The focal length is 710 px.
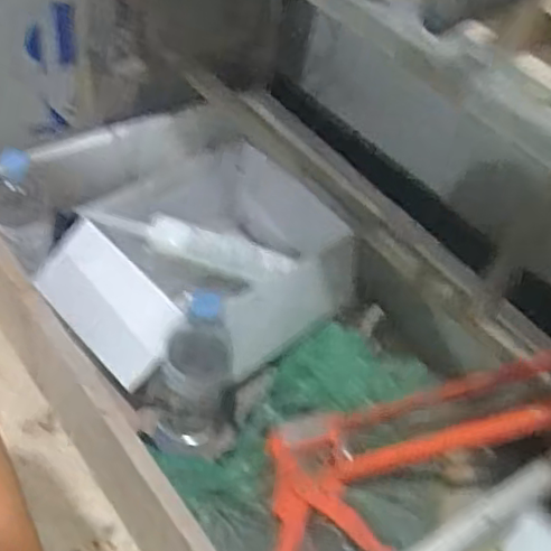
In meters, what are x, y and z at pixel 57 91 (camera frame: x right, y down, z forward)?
(-0.247, -0.206, 0.811)

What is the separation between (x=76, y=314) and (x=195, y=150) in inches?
11.44

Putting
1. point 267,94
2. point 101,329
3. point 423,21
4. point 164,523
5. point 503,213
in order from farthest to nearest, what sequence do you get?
1. point 267,94
2. point 503,213
3. point 101,329
4. point 164,523
5. point 423,21

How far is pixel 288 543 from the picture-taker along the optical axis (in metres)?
0.632

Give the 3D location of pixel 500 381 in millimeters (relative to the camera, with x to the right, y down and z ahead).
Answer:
(193, 94, 635)

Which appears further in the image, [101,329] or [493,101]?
[101,329]

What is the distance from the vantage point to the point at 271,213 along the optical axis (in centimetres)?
94.1

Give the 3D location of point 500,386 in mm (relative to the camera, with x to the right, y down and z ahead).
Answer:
(192, 98, 632)

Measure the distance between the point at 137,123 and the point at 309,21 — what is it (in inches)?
9.03

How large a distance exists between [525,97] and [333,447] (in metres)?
0.361

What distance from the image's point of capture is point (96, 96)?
0.849 m

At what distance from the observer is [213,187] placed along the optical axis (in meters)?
0.954

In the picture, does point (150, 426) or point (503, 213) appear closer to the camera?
point (150, 426)

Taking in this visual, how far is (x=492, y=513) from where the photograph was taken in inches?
23.71

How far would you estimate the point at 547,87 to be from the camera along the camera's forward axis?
1.422 ft

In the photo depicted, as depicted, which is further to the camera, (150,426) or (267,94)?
(267,94)

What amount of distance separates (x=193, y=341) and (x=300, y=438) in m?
0.149

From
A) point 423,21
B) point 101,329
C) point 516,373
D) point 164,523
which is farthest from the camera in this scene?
point 101,329

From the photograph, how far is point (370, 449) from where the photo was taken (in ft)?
2.148

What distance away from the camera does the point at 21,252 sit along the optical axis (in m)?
0.742

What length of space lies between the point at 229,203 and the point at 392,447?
17.16 inches

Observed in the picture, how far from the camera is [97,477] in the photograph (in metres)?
0.701

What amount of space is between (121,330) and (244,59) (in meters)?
0.391
